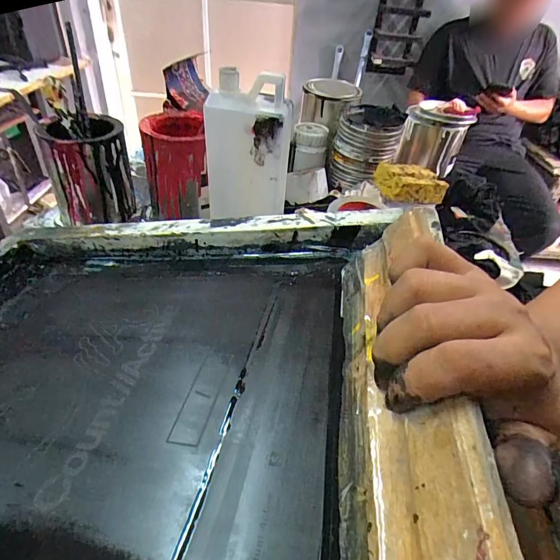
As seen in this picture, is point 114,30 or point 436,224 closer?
point 436,224

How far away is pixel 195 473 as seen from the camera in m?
0.23

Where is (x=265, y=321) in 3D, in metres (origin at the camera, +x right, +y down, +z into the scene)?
(-0.013, 0.035, 0.323)

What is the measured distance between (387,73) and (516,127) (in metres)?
0.65

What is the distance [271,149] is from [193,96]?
250mm

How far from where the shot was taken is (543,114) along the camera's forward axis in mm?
1666

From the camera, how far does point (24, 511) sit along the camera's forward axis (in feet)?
0.74

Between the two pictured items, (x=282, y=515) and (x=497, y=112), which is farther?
(x=497, y=112)

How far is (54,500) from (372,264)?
259mm

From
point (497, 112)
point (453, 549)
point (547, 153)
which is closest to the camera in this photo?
point (453, 549)

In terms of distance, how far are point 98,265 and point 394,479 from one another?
39.6 centimetres

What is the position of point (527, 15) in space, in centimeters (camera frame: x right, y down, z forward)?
(95.6, -101.9, 147.4)

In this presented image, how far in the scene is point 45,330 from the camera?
0.36 meters

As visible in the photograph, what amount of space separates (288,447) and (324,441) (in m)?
0.02

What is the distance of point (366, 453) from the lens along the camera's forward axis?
184mm

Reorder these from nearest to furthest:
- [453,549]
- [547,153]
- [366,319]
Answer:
[453,549] < [366,319] < [547,153]

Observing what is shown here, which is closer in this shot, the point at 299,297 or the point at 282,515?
the point at 282,515

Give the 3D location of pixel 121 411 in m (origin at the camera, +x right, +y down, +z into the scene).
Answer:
(-0.114, 0.094, 0.271)

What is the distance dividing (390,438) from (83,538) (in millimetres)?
174

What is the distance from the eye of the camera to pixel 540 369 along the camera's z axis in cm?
16.0

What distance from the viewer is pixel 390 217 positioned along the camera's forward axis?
0.35 m

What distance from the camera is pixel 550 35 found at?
160.4 cm

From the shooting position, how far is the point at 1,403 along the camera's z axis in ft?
0.97
